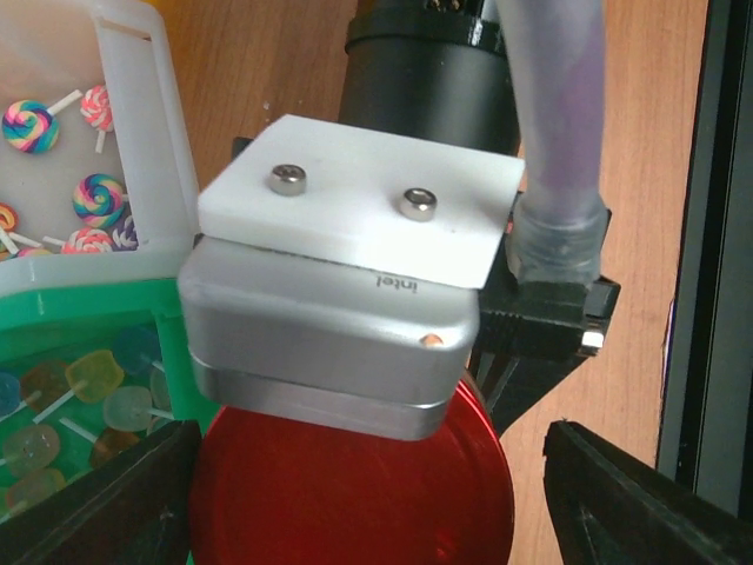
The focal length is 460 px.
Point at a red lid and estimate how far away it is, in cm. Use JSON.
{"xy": [288, 491], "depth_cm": 8.5}
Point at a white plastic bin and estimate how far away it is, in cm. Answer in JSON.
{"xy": [61, 46], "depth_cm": 19.5}
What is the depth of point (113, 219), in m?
0.21
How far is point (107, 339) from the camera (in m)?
0.20
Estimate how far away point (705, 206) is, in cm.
21.8
